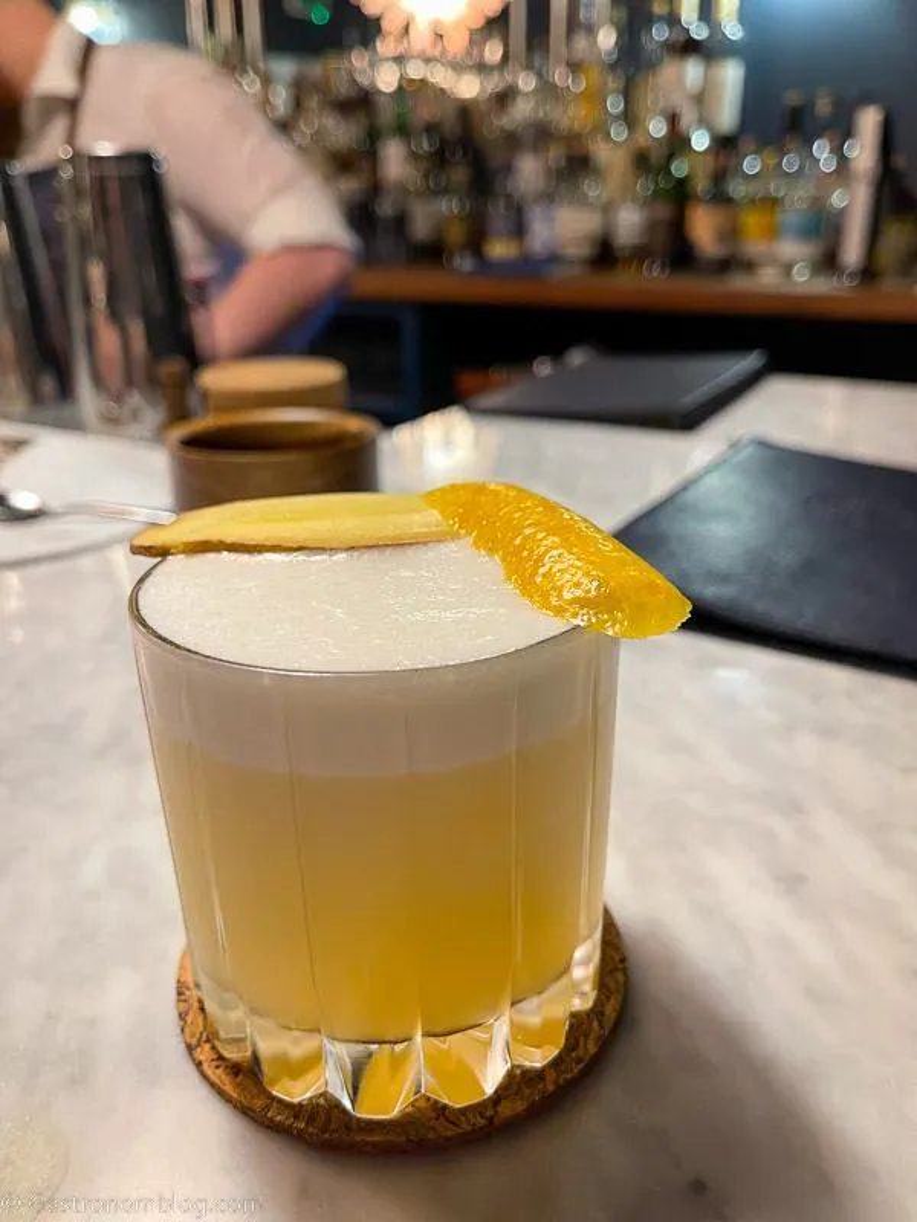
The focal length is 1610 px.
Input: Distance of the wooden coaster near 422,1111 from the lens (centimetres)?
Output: Approximately 35.1 cm
